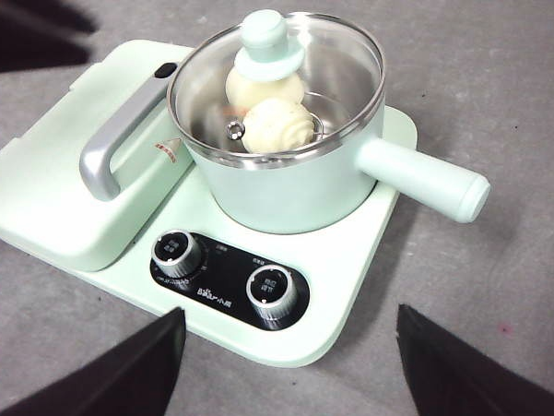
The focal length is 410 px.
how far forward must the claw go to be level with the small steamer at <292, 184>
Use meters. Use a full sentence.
The gripper's remaining advance to be level with the small steamer at <292, 184> is 0.16 m.

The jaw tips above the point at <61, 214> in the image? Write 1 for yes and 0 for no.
0.

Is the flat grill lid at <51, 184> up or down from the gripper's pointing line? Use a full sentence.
To aim directly at the flat grill lid at <51, 184>, the end effector must shift, in its own frame, down.

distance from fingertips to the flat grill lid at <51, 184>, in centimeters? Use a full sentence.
Measured at the fingertips, my distance to the flat grill lid at <51, 184> is 31 cm.

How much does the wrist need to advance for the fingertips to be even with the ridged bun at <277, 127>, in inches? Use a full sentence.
Along the tool axis, the ridged bun at <277, 127> sits beyond the tool tip by 8 in.

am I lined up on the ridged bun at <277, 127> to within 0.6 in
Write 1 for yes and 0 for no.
0

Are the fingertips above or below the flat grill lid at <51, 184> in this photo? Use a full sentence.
The fingertips appear below the flat grill lid at <51, 184> in the photo.

